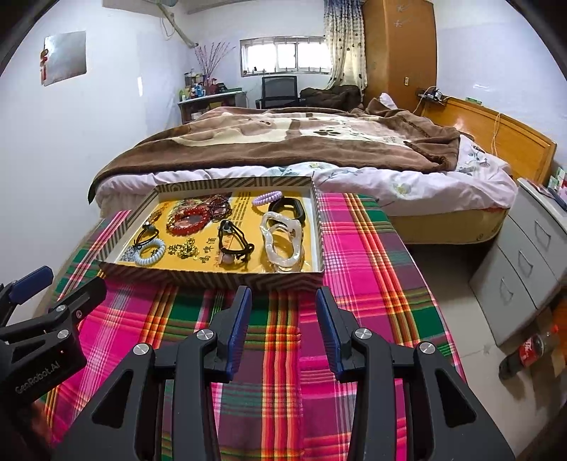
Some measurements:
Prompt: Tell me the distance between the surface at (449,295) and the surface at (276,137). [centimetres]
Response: 106.9 centimetres or so.

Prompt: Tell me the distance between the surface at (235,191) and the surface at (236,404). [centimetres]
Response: 35.8 centimetres or so.

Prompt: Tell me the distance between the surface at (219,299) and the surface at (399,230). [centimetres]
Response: 64.0 centimetres or so.

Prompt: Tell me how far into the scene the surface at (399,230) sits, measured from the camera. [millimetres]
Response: Roughly 660 millimetres from the viewpoint.

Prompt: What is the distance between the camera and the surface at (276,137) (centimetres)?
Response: Looks like 91.1 centimetres.

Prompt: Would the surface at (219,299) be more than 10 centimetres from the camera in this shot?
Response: Yes.

